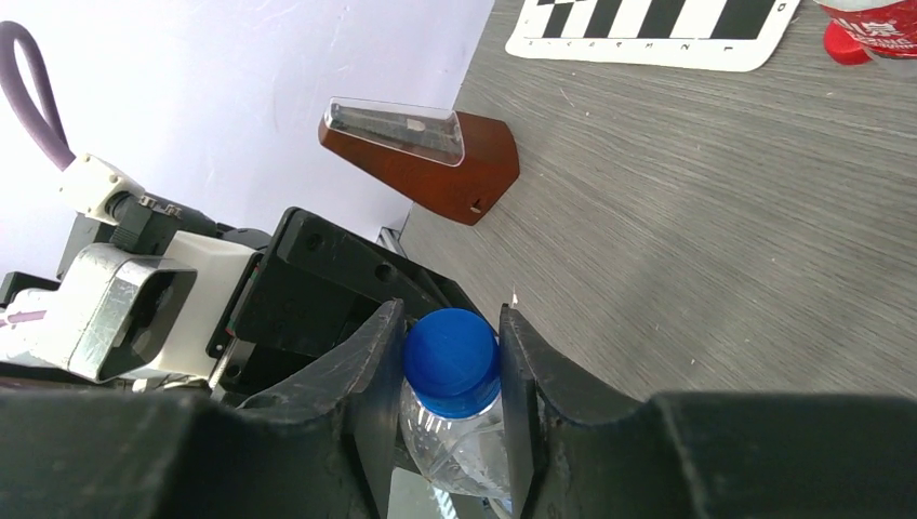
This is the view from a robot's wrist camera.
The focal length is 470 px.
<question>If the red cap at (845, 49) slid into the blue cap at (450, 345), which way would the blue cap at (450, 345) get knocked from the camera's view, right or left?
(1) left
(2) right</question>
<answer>(1) left</answer>
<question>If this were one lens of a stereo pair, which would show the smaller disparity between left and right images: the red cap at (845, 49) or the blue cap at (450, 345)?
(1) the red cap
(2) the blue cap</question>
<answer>(1) the red cap</answer>
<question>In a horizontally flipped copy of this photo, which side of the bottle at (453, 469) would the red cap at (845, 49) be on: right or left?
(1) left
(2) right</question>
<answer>(1) left</answer>
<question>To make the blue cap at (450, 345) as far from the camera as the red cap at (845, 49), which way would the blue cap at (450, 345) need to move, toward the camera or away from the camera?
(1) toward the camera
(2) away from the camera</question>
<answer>(2) away from the camera</answer>
